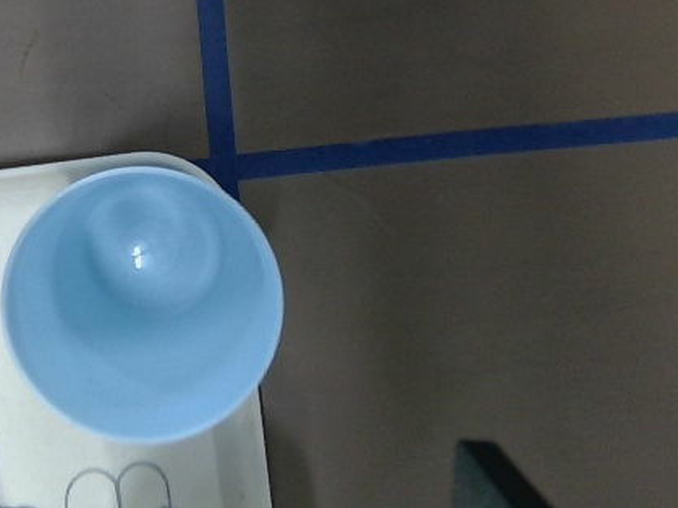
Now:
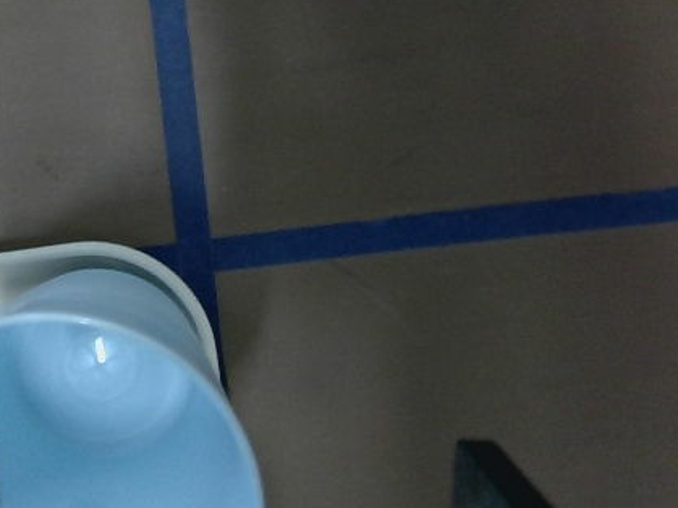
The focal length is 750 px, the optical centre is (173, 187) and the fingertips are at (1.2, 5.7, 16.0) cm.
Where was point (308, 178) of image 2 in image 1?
[309, 110]
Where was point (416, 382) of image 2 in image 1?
[391, 267]
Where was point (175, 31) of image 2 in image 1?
out of view
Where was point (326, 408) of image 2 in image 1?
[322, 286]
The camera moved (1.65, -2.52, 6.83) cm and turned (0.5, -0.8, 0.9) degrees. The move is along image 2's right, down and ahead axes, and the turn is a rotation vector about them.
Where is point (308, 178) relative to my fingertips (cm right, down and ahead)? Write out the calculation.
Same point in image 1: (309, 110)
Lens distortion: small
Without the rotation = (309, 110) rotated by (-0.5, 0.8, -0.9) degrees = (319, 114)
Parallax in y = 114 - 178 = -64 px
Pixels from centre = 114 - 187 = -73 px
Depth = (focal length * move down - pixels from centre * move ahead) / parallax = (750 * (-2.52) - (-73) * 6.83) / (-64) = (-1890 - (-498.59)) / (-64) = -1391.41 / (-64) = 21.7 cm
Right of the camera = (x - centre x) * depth / focal length = (308 - 173) * 21.7 / 750 = 3.9 cm
Down from the camera = (y - centre y) * depth / focal length = (178 - 187) * 21.7 / 750 = -0.3 cm
Offset = (right, down, depth) - fingertips = (3.9, -0.3, 21.7) - (1.2, 5.7, 16.0) = (2.7, -6.0, 5.7) cm
Is that point where the fingertips would close? no
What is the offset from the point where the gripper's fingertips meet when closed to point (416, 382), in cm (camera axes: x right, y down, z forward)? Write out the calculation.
Same point in image 1: (391, 267)
Lens distortion: small
Without the rotation = (391, 267) rotated by (-0.5, 0.8, -0.9) degrees = (404, 270)
Parallax in y = 270 - 382 = -112 px
Pixels from centre = 270 - 187 = 83 px
Depth = (focal length * move down - pixels from centre * move ahead) / parallax = (750 * (-2.52) - 83 * 6.83) / (-112) = (-1890 - 566.89) / (-112) = -2456.89 / (-112) = 21.9 cm
Right of the camera = (x - centre x) * depth / focal length = (416 - 173) * 21.9 / 750 = 7.1 cm
Down from the camera = (y - centre y) * depth / focal length = (382 - 187) * 21.9 / 750 = 5.7 cm
Offset = (right, down, depth) - fingertips = (7.1, 5.7, 21.9) - (1.2, 5.7, 16.0) = (5.9, 0.0, 5.9) cm
Is that point where the fingertips would close? no
